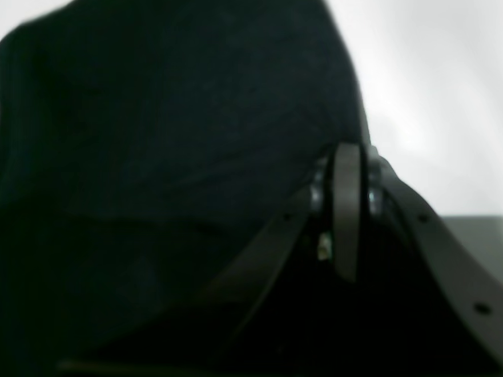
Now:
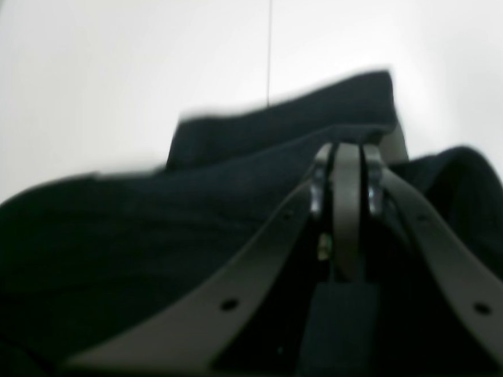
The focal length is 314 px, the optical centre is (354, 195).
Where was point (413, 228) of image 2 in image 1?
on the gripper
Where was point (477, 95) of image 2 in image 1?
[463, 172]
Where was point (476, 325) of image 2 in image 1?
on the gripper
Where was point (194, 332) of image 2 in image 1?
on the gripper
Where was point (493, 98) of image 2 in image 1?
[485, 178]
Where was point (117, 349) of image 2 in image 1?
on the gripper
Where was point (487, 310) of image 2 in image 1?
on the gripper
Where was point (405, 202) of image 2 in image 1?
on the gripper
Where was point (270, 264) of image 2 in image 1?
on the gripper
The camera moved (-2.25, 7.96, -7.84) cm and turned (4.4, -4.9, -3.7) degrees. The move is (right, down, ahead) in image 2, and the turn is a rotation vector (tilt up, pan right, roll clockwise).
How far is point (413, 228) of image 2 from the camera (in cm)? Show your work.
Match in image 1: it moves with the camera, so can't triangulate
Depth by eye ≈ 8.0 cm
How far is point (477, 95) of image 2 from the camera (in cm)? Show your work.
Match in image 1: (463, 172)
Lens distortion: small
Corrected for the turn = (463, 172) rotated by (-4.4, 4.9, 3.7) degrees = (494, 204)
Parallax in y = 204 − 95 = 109 px
Pixels from centre = 204 − 195 = 9 px
Depth = (focal length × move down − pixels from centre × move ahead) ÷ parallax = (314 × 7.96 − 9 × (-7.84)) ÷ 109 = (2499.44 − (-70.56)) ÷ 109 = 2570 ÷ 109 = 23.6 cm
